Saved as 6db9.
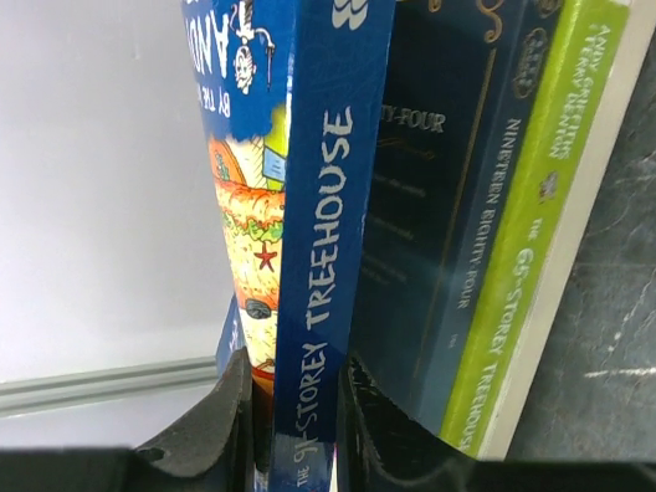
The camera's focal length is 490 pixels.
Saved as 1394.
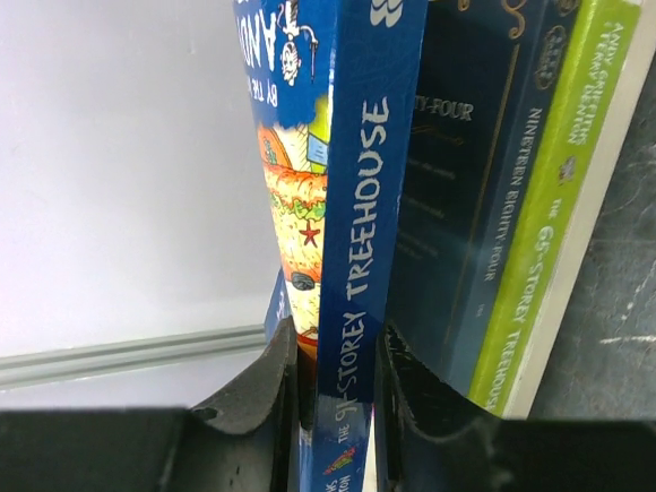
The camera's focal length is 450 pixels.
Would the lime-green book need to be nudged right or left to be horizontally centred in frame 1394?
left
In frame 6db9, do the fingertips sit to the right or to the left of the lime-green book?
left
